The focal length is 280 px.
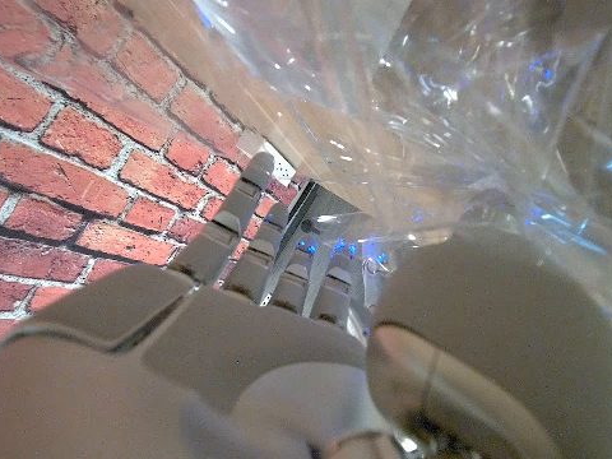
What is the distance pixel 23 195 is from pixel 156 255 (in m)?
0.247

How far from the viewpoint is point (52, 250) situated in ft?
1.541

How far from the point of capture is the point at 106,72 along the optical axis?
16.31 inches

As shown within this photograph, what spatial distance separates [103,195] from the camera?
48.7 centimetres

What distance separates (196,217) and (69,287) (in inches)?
10.24

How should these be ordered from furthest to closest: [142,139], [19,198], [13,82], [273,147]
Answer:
[273,147]
[142,139]
[19,198]
[13,82]

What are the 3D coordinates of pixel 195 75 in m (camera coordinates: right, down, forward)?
(-0.192, -0.246, 0.502)

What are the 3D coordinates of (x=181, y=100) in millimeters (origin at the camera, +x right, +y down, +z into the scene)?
(-220, -210, 508)

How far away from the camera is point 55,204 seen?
0.442m

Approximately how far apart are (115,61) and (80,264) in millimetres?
327

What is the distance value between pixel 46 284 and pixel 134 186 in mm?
213

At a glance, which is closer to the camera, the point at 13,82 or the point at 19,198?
the point at 13,82

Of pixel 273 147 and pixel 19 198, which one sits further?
pixel 273 147

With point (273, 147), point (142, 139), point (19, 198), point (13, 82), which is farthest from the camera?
point (273, 147)

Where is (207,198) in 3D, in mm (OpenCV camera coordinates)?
(-226, -65, 650)

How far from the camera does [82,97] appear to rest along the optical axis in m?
0.408

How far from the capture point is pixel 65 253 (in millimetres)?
486

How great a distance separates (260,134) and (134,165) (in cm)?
23.3

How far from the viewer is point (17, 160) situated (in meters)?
0.388

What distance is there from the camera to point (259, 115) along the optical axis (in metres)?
0.454

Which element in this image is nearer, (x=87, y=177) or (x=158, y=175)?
(x=87, y=177)

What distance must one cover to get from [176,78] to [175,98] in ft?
0.100

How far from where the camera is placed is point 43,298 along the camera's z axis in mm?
496
